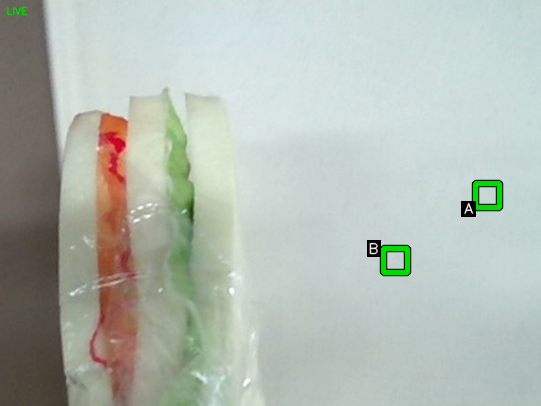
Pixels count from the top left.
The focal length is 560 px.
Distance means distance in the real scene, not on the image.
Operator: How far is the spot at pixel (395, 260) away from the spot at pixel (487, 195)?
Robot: 0.056 m
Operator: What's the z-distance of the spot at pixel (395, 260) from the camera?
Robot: 0.280 m
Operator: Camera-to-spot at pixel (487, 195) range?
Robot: 0.283 m
